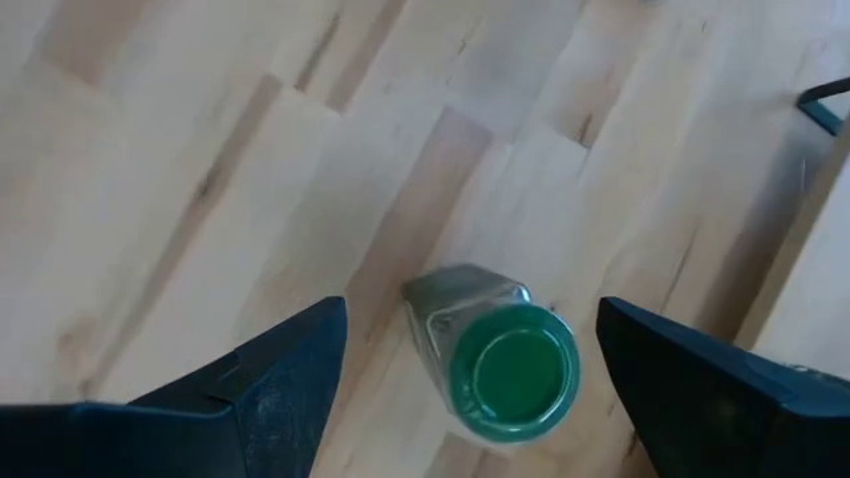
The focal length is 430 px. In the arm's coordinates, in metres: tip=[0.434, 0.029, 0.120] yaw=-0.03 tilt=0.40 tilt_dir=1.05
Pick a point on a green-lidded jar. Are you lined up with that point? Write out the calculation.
Green-lidded jar: at (497, 347)
Spot straight below the gripper: (405, 273)
Gap right in the image ≈ 0.013 m
Gap up in the image ≈ -0.014 m
Image right, in the arm's axes = (cos(yaw), sin(yaw)) = (cos(-0.03), sin(-0.03)) = (1.000, -0.030)
Image up, in the arm's axes = (-sin(yaw), cos(yaw)) = (0.030, 1.000)
Move = gap right · image right + gap up · image up = 0.013 · (1.000, -0.030) + (-0.014) · (0.030, 1.000) = (0.013, -0.014) m
Goal = tip + move = (0.434, 0.029) + (0.013, -0.014) = (0.447, 0.015) m
Distance to move = √(0.013² + (-0.014)²) = 0.019 m
Lined up (within 0.02 m)? 0.019 < 0.02, so yes
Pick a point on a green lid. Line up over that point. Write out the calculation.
Green lid: at (514, 372)
Spot straight below the gripper: (405, 273)
Gap right in the image ≈ 0.019 m
Gap up in the image ≈ -0.022 m
Image right, in the arm's axes = (cos(yaw), sin(yaw)) = (cos(-0.03), sin(-0.03)) = (1.000, -0.030)
Image up, in the arm's axes = (-sin(yaw), cos(yaw)) = (0.030, 1.000)
Move = gap right · image right + gap up · image up = 0.019 · (1.000, -0.030) + (-0.022) · (0.030, 1.000) = (0.018, -0.023) m
Goal = tip + move = (0.434, 0.029) + (0.018, -0.023) = (0.452, 0.006) m
Distance to move = √(0.018² + (-0.023)²) = 0.029 m
Already lined up (within 0.02 m)? 0.029 ≥ 0.02, so no
